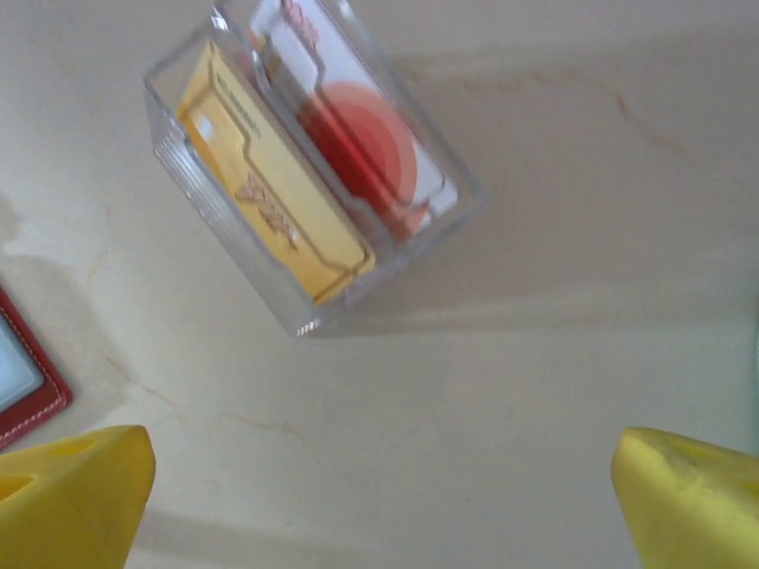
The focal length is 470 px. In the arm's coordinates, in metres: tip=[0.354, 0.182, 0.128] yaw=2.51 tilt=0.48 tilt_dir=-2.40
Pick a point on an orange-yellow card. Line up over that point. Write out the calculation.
Orange-yellow card: pixel (274, 202)
Going straight down, the gripper lands at: (356, 363)
Offset right in the image ~ -0.030 m
Offset up in the image ~ 0.063 m
Image right, in the arm's axes = (cos(yaw), sin(yaw)) = (cos(2.51), sin(2.51)) = (-0.807, 0.590)
Image up, in the arm's axes = (-sin(yaw), cos(yaw)) = (-0.590, -0.807)
Move = offset right * image right + offset up * image up = -0.030 * (-0.807, 0.590) + 0.063 * (-0.590, -0.807) = (-0.013, -0.069) m
Target = tip + move = (0.354, 0.182) + (-0.013, -0.069) = (0.341, 0.113) m
Length of the move = sqrt((-0.013)**2 + (-0.069)**2) = 0.070 m
Lined up to begin with (within 0.02 m)? 0.070 >= 0.02, so no
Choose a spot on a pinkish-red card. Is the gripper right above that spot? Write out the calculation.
Pinkish-red card: pixel (370, 148)
Going straight down, the gripper lands at: (356, 363)
Offset right in the image ~ 0.001 m
Offset up in the image ~ 0.078 m
Image right, in the arm's axes = (cos(yaw), sin(yaw)) = (cos(2.51), sin(2.51)) = (-0.807, 0.590)
Image up, in the arm's axes = (-sin(yaw), cos(yaw)) = (-0.590, -0.807)
Move = offset right * image right + offset up * image up = 0.001 * (-0.807, 0.590) + 0.078 * (-0.590, -0.807) = (-0.047, -0.062) m
Target = tip + move = (0.354, 0.182) + (-0.047, -0.062) = (0.307, 0.120) m
Length of the move = sqrt((-0.047)**2 + (-0.062)**2) = 0.078 m
Lined up (within 0.02 m)? 0.078 >= 0.02, so no
